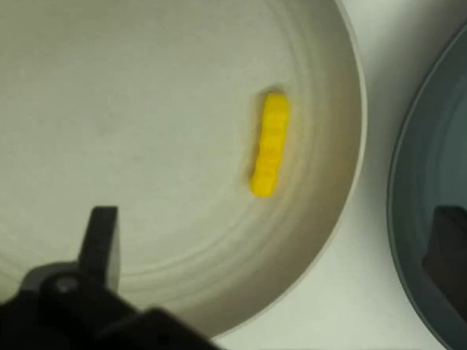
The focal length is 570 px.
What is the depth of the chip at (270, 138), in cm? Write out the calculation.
Physical span ≈ 5.3 cm
Edges: (261, 196), (279, 92)
Apparent span = sqrt((279 - 261)^2 + (196 - 92)^2) = 106 px
Distance from the camera = focal length * physical span / apparent span = 570 * 5.3 / 106 = 28.5 cm
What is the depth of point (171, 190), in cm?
31.1
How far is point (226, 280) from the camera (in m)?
0.310
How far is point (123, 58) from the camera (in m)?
0.291
